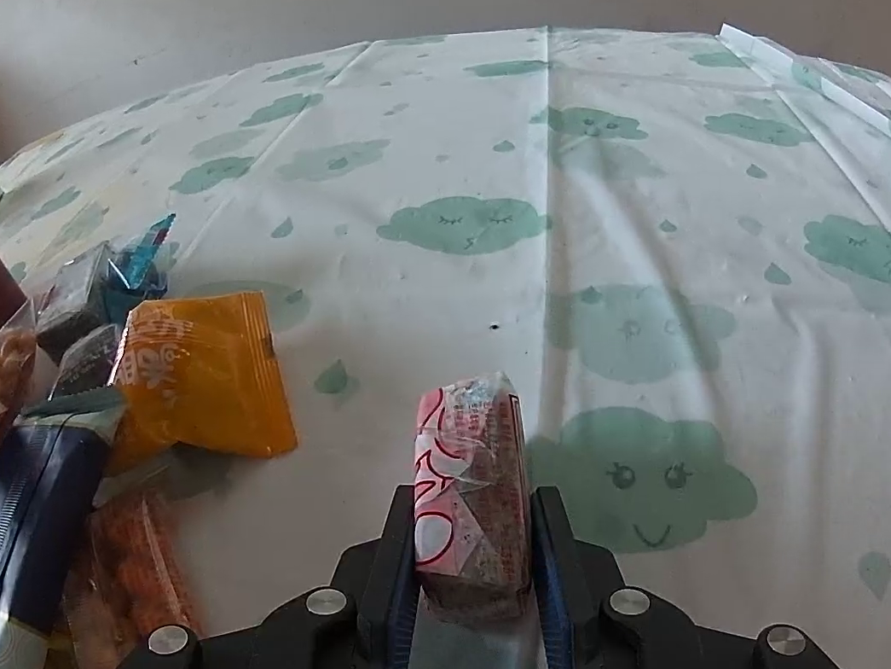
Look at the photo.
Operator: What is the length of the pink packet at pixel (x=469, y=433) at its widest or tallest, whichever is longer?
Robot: 5.3 centimetres
